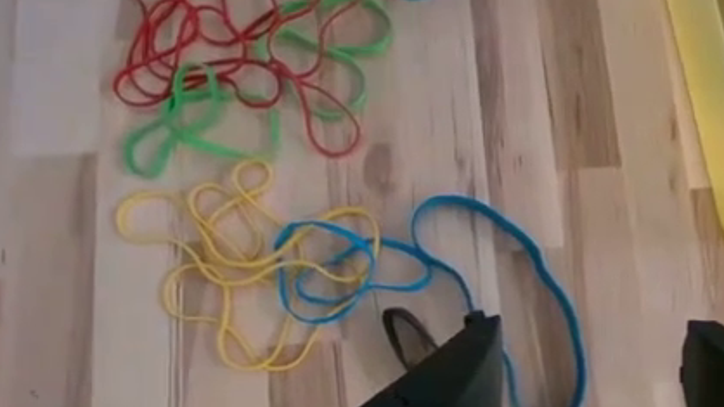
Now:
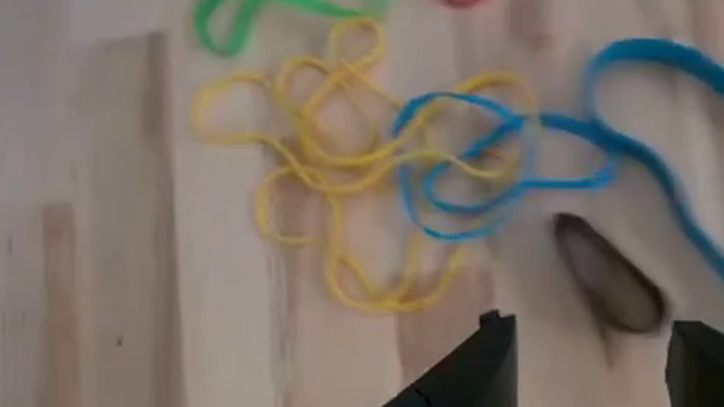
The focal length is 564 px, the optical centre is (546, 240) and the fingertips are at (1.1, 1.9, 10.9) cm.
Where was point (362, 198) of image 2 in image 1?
[249, 290]
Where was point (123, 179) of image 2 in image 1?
[50, 265]
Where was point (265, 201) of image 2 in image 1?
[172, 288]
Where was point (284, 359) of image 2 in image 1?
[178, 406]
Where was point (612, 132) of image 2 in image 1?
[429, 254]
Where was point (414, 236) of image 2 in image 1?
[286, 319]
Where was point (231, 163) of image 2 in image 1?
[146, 258]
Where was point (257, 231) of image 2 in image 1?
[163, 310]
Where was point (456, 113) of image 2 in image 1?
[322, 235]
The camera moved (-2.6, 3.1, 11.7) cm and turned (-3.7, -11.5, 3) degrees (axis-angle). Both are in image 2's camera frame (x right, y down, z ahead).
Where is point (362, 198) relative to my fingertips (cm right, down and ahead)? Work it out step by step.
Same point in image 1: (249, 290)
Lens distortion: small
Without the rotation = (249, 290) rotated by (3.7, 11.5, -3) degrees = (384, 262)
Disparity in y = 262 - 198 = 64 px
Pixels from centre = 262 - 240 = 22 px
Depth = (focal length * move down - pixels from centre * move ahead) / disparity = (564 * 3.1 - 22 * 11.7) / 64 = (1748.4 - 257.4) / 64 = 1491 / 64 = 23.3 cm
Right of the camera = (x - centre x) * depth / focal length = (362 - 546) * 23.3 / 564 = -7.6 cm
Down from the camera = (y - centre y) * depth / focal length = (198 - 240) * 23.3 / 564 = -1.7 cm
From the fingertips = (right, down, depth) - fingertips = (-7.6, -1.7, 23.3) - (1.1, 1.9, 10.9) = (-8.7, -3.6, 12.4) cm
Would closing now pinch that exact spot? no
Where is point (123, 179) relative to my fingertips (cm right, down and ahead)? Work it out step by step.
Same point in image 1: (50, 265)
Lens distortion: small
Without the rotation = (50, 265) rotated by (3.7, 11.5, -3) degrees = (224, 247)
Disparity in x = 224 - 123 = 101 px
Pixels from centre = 224 - 546 = -322 px
Depth = (focal length * move right - pixels from centre * move ahead) / disparity = (564 * (-2.6) - (-322) * 11.7) / 101 = (-1466.4 - (-3767.4)) / 101 = 2301 / 101 = 22.8 cm
Right of the camera ~ -17.3 cm
Down from the camera ~ -2.5 cm
From the fingertips = (right, down, depth) - fingertips = (-17.3, -2.5, 22.8) - (1.1, 1.9, 10.9) = (-18.4, -4.4, 11.9) cm
Would closing now pinch that exact spot? no
